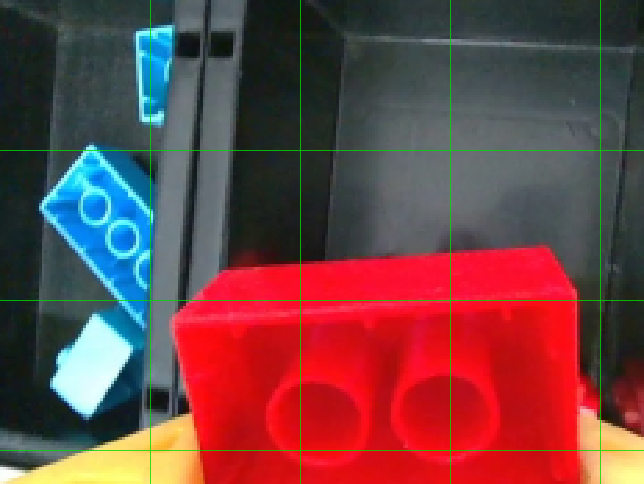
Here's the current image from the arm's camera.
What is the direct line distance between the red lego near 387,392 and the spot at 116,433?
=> Roughly 17.1 centimetres.
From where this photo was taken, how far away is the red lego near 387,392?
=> Roughly 7.4 centimetres.
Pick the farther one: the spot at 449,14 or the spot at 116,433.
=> The spot at 116,433.
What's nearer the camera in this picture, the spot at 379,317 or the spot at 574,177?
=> The spot at 379,317.
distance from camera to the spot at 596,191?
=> Roughly 19.3 centimetres.
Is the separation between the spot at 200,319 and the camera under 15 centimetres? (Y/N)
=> Y.
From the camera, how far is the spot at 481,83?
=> Roughly 20.3 centimetres.
